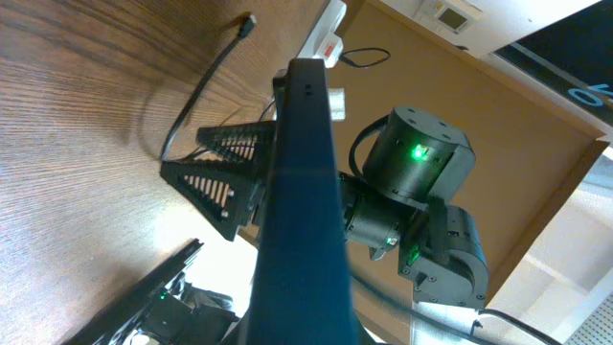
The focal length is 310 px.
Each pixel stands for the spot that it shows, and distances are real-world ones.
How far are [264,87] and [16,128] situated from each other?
34.9 cm

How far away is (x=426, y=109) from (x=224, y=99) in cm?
73.6

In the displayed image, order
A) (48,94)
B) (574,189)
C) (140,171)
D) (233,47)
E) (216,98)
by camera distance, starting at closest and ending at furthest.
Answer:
(48,94)
(140,171)
(233,47)
(216,98)
(574,189)

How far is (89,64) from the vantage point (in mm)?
156

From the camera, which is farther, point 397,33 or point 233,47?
point 397,33

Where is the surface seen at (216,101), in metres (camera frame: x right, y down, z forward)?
(-0.096, -0.077, 0.332)

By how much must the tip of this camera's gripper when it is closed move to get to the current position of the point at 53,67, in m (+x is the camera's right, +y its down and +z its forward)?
(-0.114, -0.082, 0.044)

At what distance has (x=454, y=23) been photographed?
75.7 cm

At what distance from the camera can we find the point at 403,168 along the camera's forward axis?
0.773 feet

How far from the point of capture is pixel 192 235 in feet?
1.990

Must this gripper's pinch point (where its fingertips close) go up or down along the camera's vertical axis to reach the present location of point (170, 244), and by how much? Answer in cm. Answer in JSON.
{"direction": "down", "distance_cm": 8.1}

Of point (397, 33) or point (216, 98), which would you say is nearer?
point (216, 98)

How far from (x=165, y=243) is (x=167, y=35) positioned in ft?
1.167

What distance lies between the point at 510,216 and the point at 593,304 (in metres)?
1.919

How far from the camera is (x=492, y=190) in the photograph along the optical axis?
913mm

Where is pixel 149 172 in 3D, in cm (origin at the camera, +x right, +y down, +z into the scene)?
(-14.5, 0.0, 28.5)

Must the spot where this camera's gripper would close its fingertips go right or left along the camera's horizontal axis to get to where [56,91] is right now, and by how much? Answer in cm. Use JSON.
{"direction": "left", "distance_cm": 12.0}

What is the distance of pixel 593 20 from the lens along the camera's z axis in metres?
0.640

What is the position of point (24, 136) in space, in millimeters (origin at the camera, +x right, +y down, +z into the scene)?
(-135, -17, 146)

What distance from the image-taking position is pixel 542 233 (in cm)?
88.8

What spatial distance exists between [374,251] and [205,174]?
0.556 feet

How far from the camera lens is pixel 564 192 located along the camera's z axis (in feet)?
2.903

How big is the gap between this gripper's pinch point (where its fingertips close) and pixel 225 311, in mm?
470

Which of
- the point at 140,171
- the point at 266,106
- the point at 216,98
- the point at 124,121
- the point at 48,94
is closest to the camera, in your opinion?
the point at 48,94

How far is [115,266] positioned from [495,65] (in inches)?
40.56

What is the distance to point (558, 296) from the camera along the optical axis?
7.709 feet

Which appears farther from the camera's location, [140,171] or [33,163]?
[140,171]
